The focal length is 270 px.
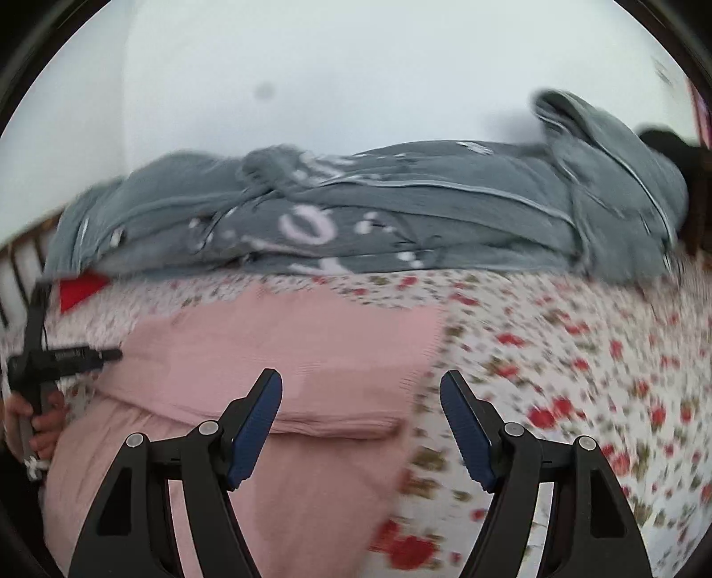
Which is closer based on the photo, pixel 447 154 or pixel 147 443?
pixel 147 443

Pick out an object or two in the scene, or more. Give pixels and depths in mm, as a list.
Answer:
- garment (285, 351): 267 mm

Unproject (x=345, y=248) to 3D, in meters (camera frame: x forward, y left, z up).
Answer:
(0.425, 0.025, 0.085)

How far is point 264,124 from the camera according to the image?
2.132 feet

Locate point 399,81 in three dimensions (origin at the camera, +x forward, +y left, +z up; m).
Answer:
(0.542, -0.099, 0.581)

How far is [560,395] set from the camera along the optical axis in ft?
0.55

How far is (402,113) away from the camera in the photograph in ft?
1.93

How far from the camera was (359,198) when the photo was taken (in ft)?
1.35

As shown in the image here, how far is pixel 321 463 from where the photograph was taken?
15.3 centimetres

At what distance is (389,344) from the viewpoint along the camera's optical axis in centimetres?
25.6

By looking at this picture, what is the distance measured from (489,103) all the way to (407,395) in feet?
2.42

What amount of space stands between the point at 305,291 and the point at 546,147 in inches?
20.77

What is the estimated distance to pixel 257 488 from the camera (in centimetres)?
13.6

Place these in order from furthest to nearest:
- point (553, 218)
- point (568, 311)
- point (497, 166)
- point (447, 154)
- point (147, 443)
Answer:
point (447, 154) → point (497, 166) → point (553, 218) → point (568, 311) → point (147, 443)

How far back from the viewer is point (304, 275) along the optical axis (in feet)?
1.47

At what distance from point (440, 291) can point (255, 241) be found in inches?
12.45

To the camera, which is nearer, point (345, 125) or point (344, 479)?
point (344, 479)

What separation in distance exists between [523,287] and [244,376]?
0.36 metres
